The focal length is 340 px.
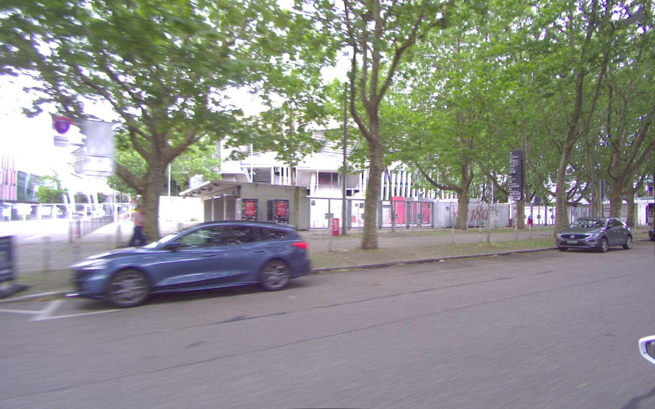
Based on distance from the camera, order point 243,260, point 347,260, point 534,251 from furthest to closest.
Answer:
point 534,251 > point 347,260 > point 243,260

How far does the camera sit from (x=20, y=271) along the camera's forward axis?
8546 mm

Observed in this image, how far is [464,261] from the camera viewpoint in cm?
1114

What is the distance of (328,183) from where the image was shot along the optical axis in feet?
260

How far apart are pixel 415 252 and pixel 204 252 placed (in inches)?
332

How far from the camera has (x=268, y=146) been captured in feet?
61.7

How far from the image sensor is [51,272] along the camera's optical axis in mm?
8518

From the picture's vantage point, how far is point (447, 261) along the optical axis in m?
11.2

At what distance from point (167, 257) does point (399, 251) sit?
8.50 metres

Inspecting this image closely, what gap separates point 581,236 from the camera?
14.8 metres

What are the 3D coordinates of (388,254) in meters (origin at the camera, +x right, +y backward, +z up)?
(2.07, -12.00, -1.62)

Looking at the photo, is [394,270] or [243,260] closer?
[243,260]

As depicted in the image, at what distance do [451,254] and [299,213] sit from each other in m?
14.8

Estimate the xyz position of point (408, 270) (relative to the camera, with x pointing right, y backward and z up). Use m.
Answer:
(2.21, -9.48, -1.71)

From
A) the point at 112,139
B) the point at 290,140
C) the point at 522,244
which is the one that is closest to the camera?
the point at 112,139

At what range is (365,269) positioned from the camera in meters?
9.73

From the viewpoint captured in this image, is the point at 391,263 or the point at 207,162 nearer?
the point at 391,263

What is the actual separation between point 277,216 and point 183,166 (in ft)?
166

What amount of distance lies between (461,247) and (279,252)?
991 centimetres

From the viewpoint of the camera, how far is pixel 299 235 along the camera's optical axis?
7664mm

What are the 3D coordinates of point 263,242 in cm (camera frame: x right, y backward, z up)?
(-141, -711, -71)

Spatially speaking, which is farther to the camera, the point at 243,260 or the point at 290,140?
the point at 290,140

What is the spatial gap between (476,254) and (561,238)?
5264mm
